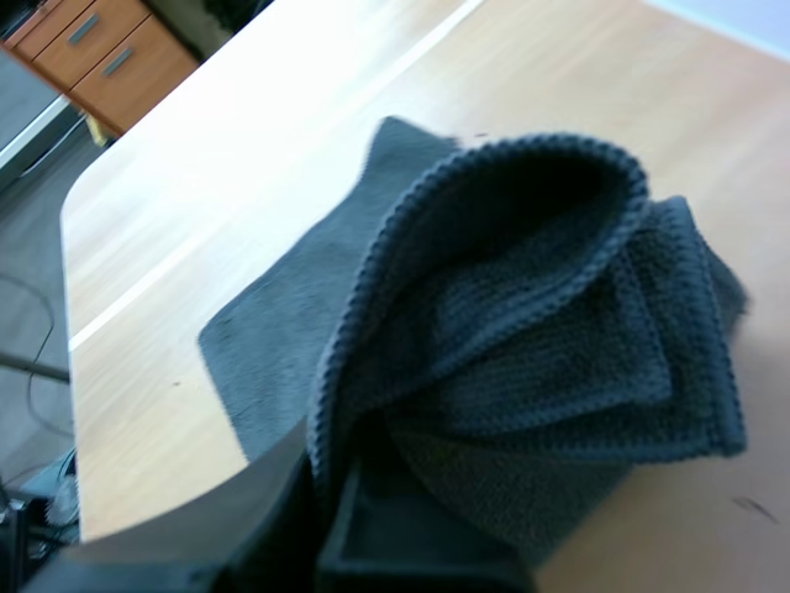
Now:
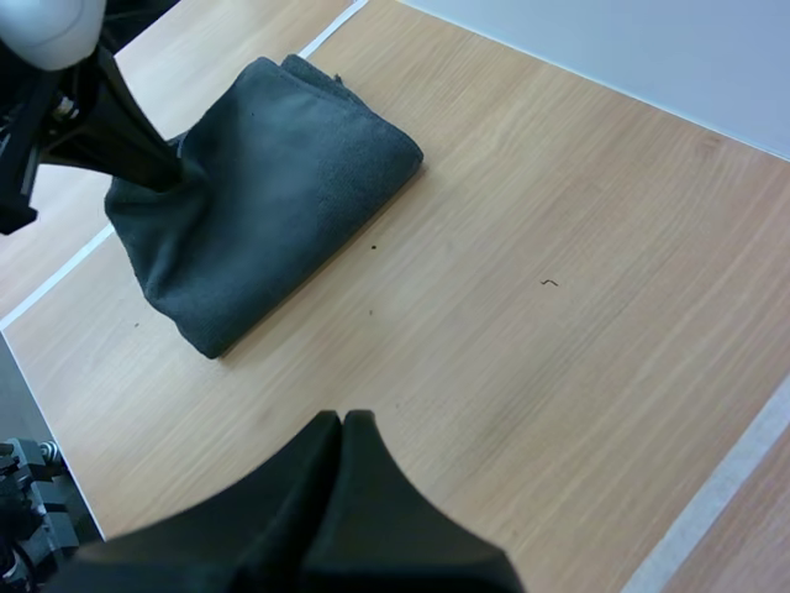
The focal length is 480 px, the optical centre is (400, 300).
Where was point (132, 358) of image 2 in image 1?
[163, 427]
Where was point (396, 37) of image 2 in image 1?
[549, 25]
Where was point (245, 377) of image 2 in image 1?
hidden
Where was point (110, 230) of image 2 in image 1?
[179, 256]
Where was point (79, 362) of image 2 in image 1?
[119, 413]
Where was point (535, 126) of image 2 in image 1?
[762, 191]
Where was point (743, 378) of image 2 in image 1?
out of view
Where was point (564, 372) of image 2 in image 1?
out of view
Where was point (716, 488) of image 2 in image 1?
out of view
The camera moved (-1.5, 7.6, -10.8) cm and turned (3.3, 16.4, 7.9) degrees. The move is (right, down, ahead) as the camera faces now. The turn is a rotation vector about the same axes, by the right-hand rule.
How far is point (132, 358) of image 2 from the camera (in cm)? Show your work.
In image 1: (163, 427)
Lens distortion: small
Without the rotation = (163, 427) rotated by (-3.3, -16.4, -7.9) degrees = (-21, 538)
Parallax in y = 538 − 358 = 180 px
Pixels from centre = 538 − 300 = 238 px
Depth = (focal length × move down − pixels from centre × move ahead) ÷ parallax = (480 × 7.6 − 238 × (-10.8)) ÷ 180 = (3648 − (-2570.4)) ÷ 180 = 6218.4 ÷ 180 = 34.5 cm
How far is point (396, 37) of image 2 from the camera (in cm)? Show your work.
In image 1: (549, 25)
Lens distortion: small
Without the rotation = (549, 25) rotated by (-3.3, -16.4, -7.9) degrees = (371, 62)
Parallax in x = 371 − 396 = -25 px
Pixels from centre = 371 − 400 = -29 px
Depth = (focal length × move right − pixels from centre × move ahead) ÷ parallax = (480 × (-1.5) − (-29) × (-10.8)) ÷ (-25) = (-720 − 313.2) ÷ (-25) = -1033.2 ÷ (-25) = 41.3 cm
